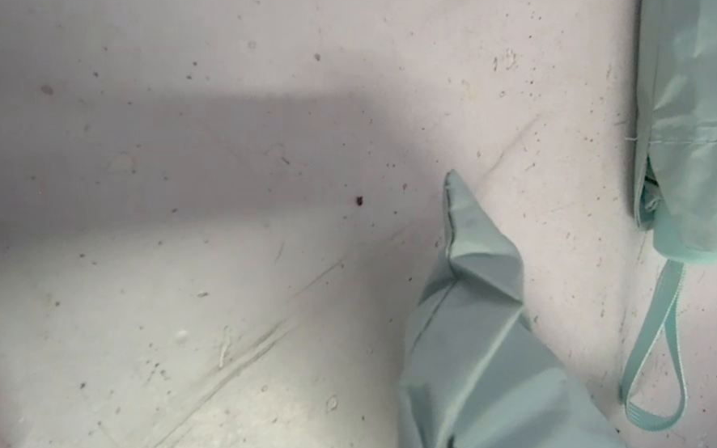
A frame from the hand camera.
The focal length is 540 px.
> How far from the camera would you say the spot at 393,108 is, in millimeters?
150mm
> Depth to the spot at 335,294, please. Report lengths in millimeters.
155mm
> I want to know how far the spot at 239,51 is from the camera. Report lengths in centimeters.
12.9cm
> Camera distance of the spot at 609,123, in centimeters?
19.2cm
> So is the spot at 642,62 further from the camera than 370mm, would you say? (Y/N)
N
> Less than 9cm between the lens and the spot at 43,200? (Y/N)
N
